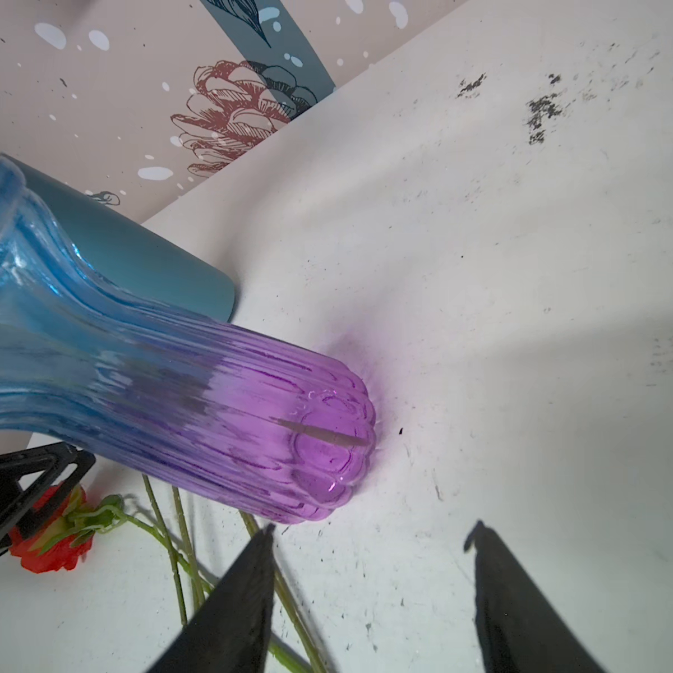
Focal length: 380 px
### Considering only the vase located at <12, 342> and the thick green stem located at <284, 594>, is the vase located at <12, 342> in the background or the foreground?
The foreground.

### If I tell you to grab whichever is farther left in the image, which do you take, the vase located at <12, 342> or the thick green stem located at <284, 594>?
The vase.

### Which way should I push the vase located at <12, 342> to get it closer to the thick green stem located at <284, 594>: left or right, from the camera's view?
Right.

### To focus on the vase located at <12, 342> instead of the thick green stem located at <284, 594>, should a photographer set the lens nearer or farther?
Nearer.

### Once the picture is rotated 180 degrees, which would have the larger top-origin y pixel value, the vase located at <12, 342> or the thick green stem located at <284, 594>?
The vase.

